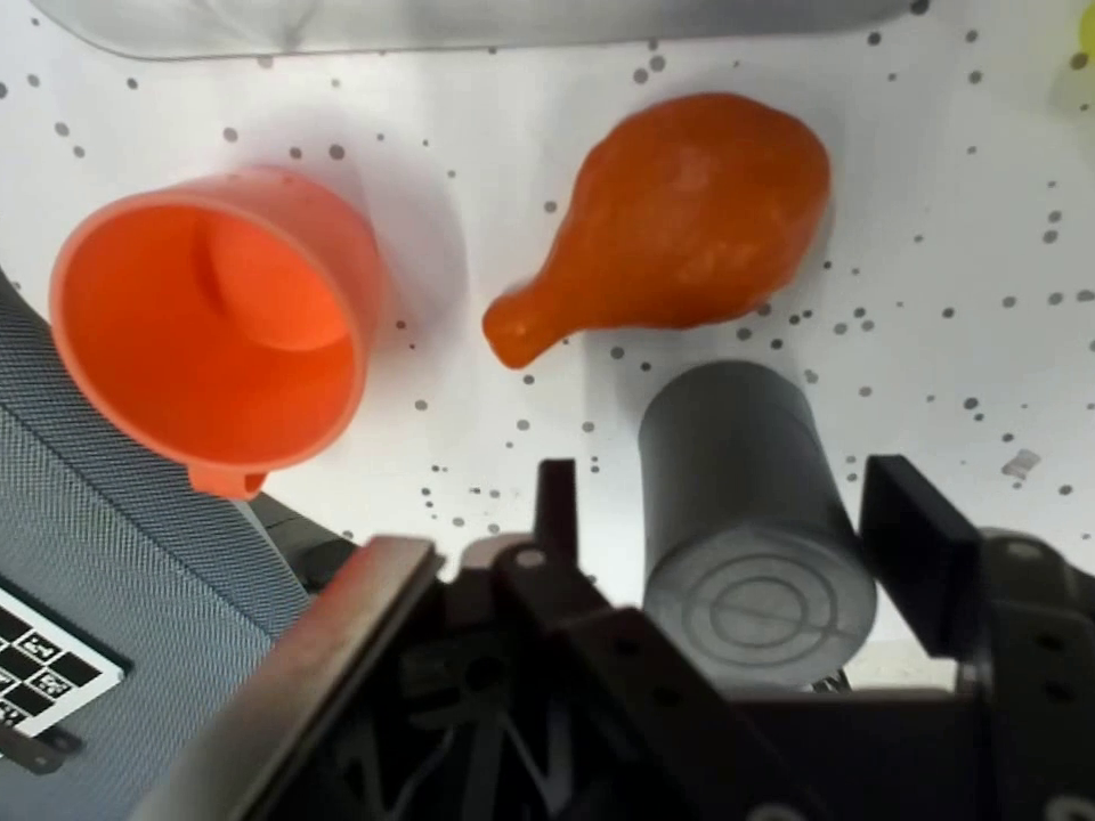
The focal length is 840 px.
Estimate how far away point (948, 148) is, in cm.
16.9
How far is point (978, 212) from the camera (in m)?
0.176
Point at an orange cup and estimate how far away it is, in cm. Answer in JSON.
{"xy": [215, 331], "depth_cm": 19.0}
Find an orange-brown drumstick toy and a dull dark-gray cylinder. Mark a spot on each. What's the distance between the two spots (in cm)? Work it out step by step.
Orange-brown drumstick toy: at (691, 217), depth ≈ 15.1 cm
Dull dark-gray cylinder: at (732, 469), depth ≈ 16.1 cm
Difference across the image ≈ 4.7 cm
Depth difference = 16.1 − 15.1 = 1.0 cm
Total distance = √(difference across the image² + depth difference²) = √(4.7² + 1.0²) = 4.8 cm
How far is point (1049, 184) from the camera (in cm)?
17.2
